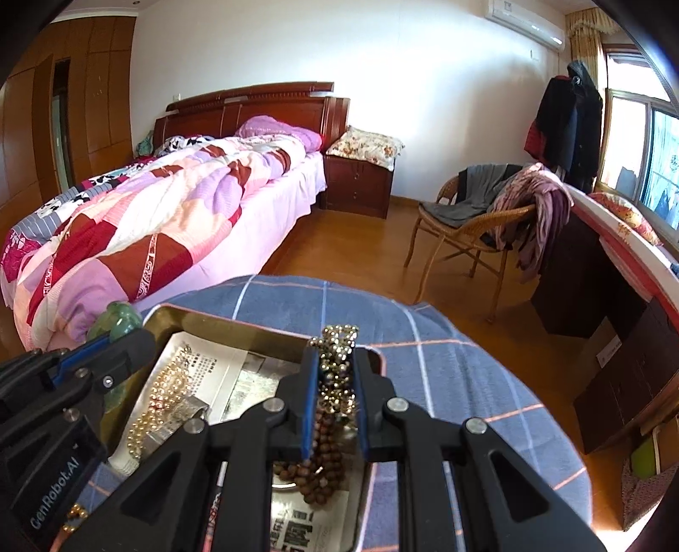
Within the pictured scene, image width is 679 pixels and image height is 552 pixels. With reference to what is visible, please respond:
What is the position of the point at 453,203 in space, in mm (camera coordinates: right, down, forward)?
(653, -459, 1222)

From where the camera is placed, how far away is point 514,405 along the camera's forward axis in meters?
0.18

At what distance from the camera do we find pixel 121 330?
9.8cm

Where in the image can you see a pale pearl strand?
(157,394)

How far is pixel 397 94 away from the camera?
163.2 centimetres

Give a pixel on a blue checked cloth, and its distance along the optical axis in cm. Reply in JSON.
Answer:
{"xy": [444, 381], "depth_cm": 20.4}

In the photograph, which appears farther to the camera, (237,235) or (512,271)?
(512,271)

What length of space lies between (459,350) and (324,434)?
0.15 meters

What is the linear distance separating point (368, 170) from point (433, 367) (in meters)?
1.80

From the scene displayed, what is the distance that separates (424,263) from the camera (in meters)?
1.51

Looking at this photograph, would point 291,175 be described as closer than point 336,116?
Yes

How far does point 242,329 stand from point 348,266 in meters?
1.26

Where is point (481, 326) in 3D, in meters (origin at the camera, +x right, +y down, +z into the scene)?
(0.732, 0.177, 1.113)

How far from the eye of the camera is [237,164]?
869 millimetres

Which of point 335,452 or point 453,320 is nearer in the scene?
point 335,452

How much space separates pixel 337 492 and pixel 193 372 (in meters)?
0.15

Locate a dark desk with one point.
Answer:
(594,288)

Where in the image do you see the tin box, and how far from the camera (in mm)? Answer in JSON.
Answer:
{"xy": [161, 314], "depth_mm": 195}

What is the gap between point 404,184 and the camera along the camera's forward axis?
2.10 meters

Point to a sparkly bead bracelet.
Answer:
[337, 339]

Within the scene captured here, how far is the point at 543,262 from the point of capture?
75.5 centimetres

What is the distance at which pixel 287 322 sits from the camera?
249 mm
